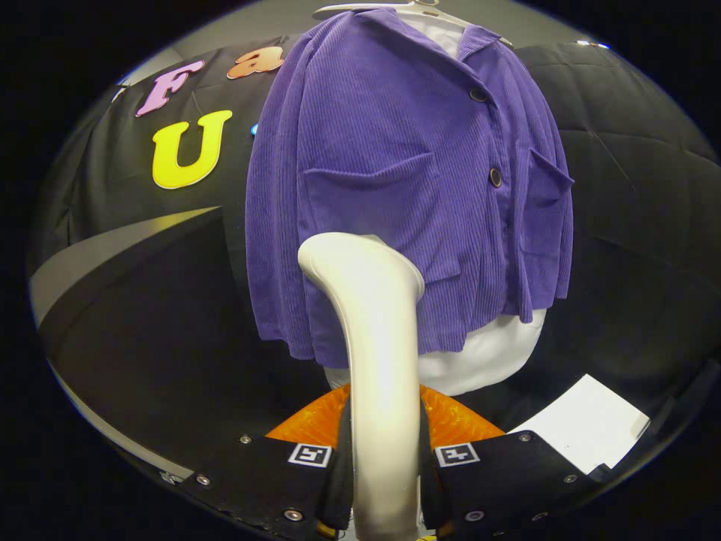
Looking at this photo, what's the depth of the patch pocket at (369, 195) (cm)? Roughly is fine. Tell me briefly. -> It's roughly 20 cm from the lens.
Looking at this photo, what's the depth of the white garment at (490, 357) (cm)? Roughly is fine. Tell me briefly. -> It's roughly 27 cm from the lens.
Looking at this photo, what's the depth of pixel (562, 158) (cm)? Roughly is fine. Tell me briefly. -> It's roughly 23 cm from the lens.
Looking at this photo, what's the depth of pixel (557, 309) (cm)? Roughly is fine. Tell me briefly. -> It's roughly 59 cm from the lens.
